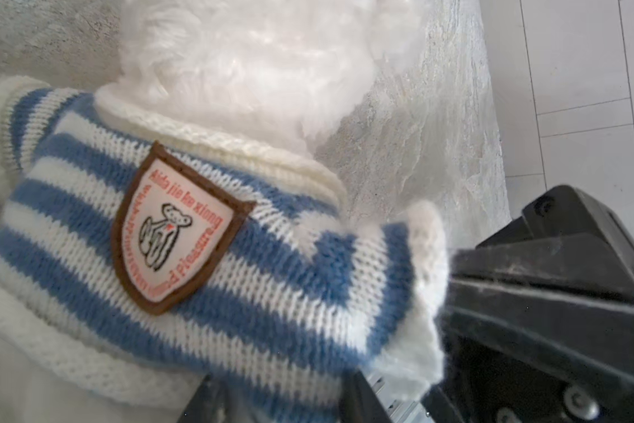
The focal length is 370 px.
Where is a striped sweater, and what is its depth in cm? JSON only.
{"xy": [317, 302], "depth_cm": 8.0}
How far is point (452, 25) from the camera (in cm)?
54.2
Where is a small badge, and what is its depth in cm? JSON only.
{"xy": [179, 220], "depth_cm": 9.3}
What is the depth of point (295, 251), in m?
0.09
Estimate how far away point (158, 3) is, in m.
0.12
